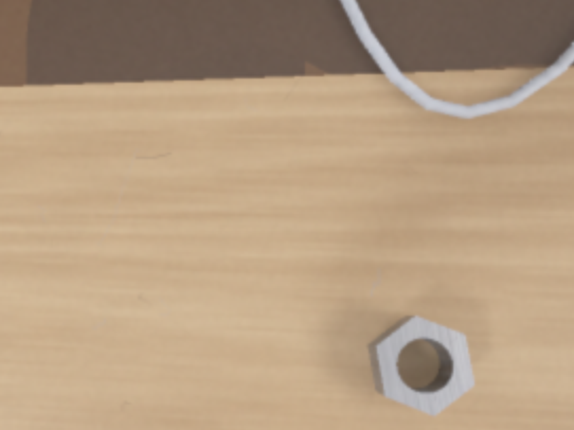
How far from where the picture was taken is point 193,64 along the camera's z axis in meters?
0.22

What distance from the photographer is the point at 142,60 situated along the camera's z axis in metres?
0.22

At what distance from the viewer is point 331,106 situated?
22.3 cm

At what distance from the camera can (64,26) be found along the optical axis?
22.1cm

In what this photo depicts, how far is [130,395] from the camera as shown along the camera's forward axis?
202 millimetres

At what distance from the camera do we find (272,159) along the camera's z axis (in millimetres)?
218

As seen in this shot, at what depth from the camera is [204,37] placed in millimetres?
224

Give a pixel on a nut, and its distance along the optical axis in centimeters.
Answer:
(447, 365), 20.3 centimeters

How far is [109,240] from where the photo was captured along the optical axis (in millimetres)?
210
